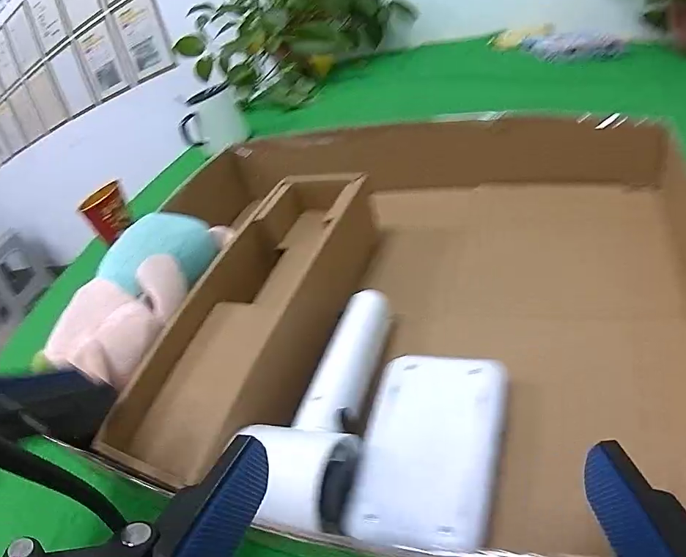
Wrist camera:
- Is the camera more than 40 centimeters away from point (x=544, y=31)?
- Yep.
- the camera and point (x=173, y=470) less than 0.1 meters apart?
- Nope.
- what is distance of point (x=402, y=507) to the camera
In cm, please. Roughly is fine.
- 18 centimeters.
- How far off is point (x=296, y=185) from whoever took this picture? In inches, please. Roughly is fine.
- 15 inches.
